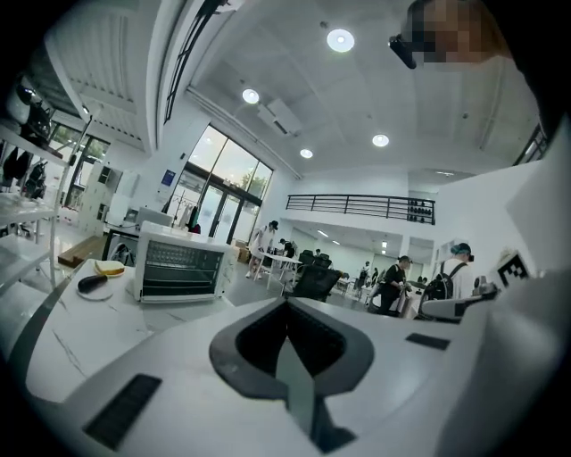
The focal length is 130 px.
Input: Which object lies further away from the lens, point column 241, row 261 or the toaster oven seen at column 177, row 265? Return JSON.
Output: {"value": "point column 241, row 261"}
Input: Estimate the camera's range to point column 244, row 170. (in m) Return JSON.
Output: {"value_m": 5.11}
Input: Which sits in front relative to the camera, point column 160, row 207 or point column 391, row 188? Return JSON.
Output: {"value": "point column 160, row 207"}
